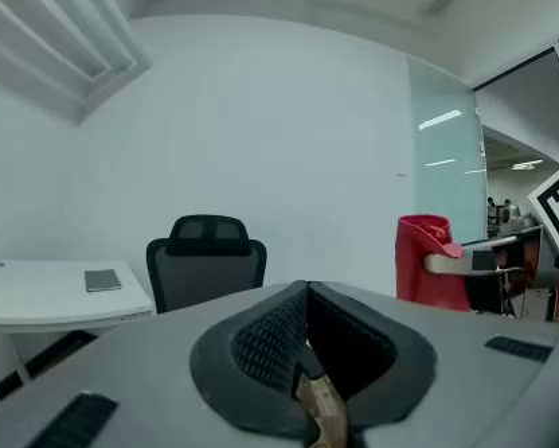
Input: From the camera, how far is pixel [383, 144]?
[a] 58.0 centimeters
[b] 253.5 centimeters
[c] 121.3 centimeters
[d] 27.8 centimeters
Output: [c] 121.3 centimeters
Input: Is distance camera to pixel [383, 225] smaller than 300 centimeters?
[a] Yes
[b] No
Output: [a] Yes
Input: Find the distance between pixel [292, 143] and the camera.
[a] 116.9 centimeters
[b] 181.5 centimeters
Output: [a] 116.9 centimeters
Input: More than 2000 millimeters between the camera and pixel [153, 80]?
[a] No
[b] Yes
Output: [a] No
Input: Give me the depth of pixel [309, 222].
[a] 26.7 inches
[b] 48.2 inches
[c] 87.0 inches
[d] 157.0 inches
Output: [b] 48.2 inches
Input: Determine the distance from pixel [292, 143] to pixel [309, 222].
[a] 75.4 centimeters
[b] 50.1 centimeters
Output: [b] 50.1 centimeters
